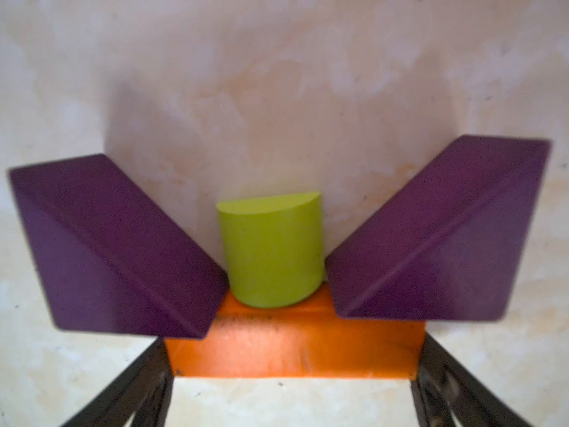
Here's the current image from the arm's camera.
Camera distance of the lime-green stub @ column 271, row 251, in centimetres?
6.8 cm
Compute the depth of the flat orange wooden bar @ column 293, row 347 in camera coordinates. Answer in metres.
0.080 m
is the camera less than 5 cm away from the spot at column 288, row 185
no
